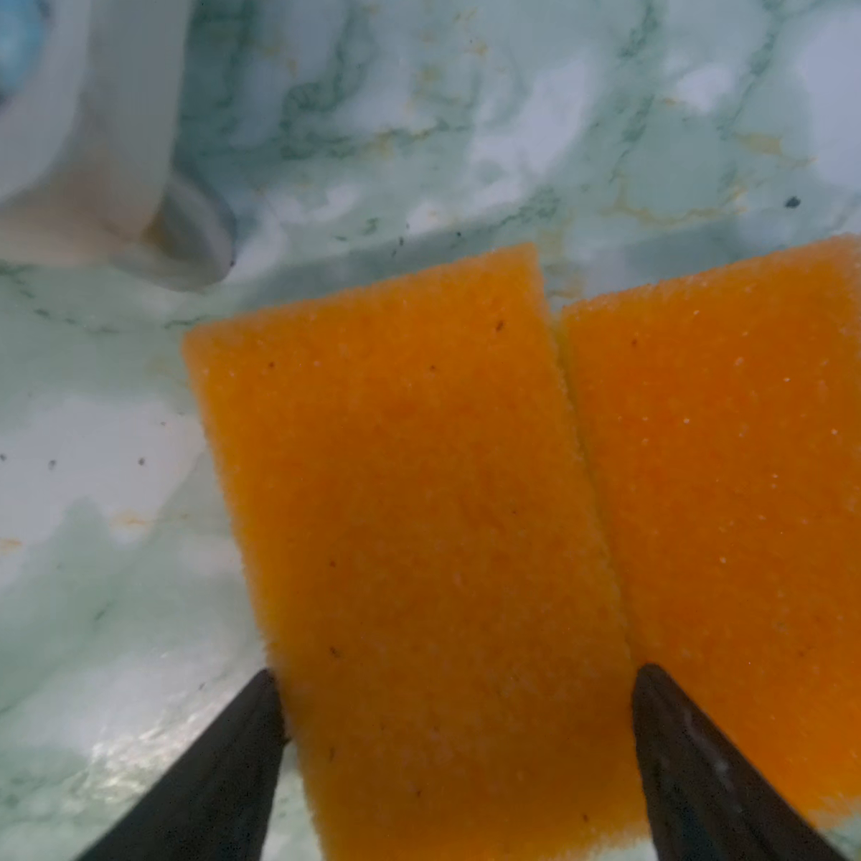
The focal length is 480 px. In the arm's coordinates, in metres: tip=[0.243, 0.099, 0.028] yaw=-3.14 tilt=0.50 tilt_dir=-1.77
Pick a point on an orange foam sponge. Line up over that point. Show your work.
Orange foam sponge: at (391, 422)
Where the gripper would land: (450, 691)
Gap right in the picture ≈ -0.011 m
Gap up in the picture ≈ 0.050 m
Picture right, in the arm's axes = (cos(yaw), sin(yaw)) = (cos(-3.14), sin(-3.14)) = (-1.000, -0.002)
Picture up, in the arm's axes = (-sin(yaw), cos(yaw)) = (0.002, -1.000)
Move = gap right · picture right + gap up · picture up = -0.011 · (-1.000, -0.002) + 0.050 · (0.002, -1.000) = (0.011, -0.050) m
New position = tip + move = (0.243, 0.099) + (0.011, -0.050) = (0.254, 0.049) m
Distance to move = √(0.011² + (-0.050)²) = 0.051 m
Lined up before the move (within 0.02 m)? 0.051 ≥ 0.02, so no
